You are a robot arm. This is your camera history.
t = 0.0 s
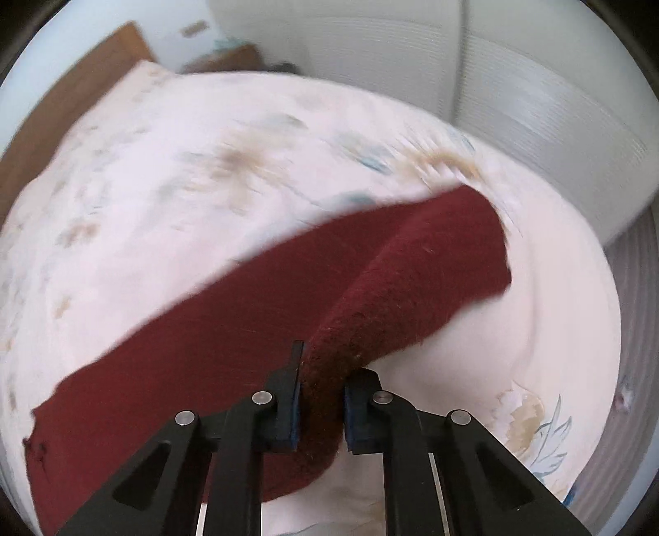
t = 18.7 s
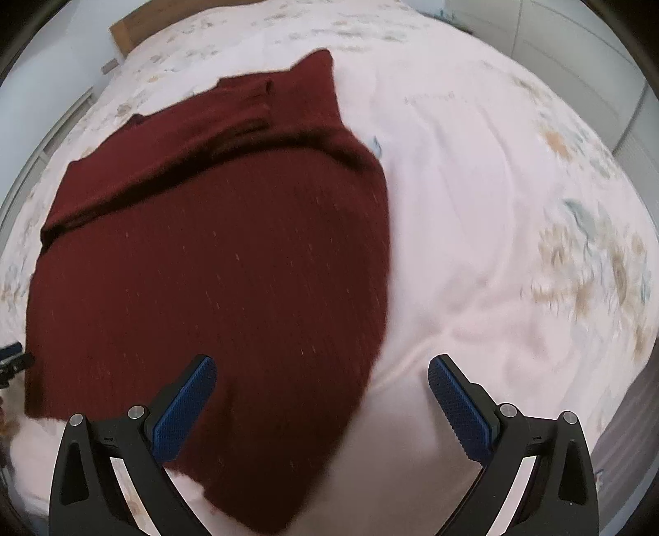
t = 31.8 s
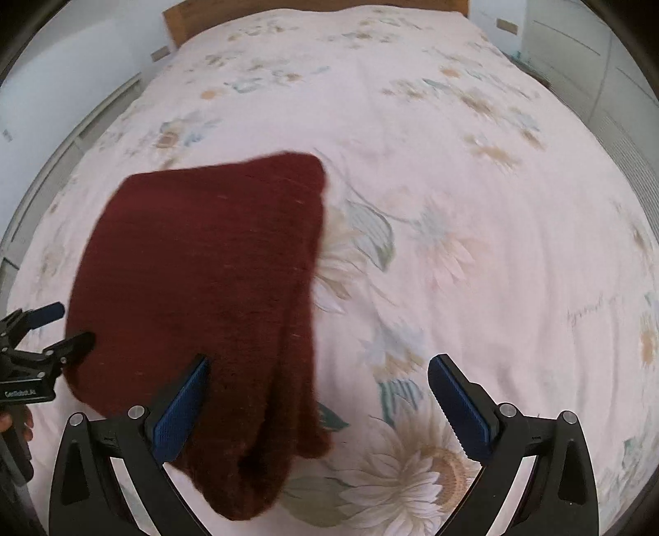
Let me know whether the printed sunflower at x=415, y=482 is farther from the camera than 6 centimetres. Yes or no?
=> Yes
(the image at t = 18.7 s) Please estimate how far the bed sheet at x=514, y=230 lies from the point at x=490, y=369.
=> distance from the bed sheet at x=514, y=230 to the point at x=490, y=369 is roughly 10.6 centimetres
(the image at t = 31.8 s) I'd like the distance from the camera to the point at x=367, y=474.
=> The estimated depth of the point at x=367, y=474 from the camera is 13.7 centimetres.
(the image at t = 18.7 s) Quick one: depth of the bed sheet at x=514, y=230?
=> The depth of the bed sheet at x=514, y=230 is 15.1 centimetres.
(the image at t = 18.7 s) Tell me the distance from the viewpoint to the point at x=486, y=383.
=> Along the camera's viewing axis, the point at x=486, y=383 is 11.8 centimetres out.
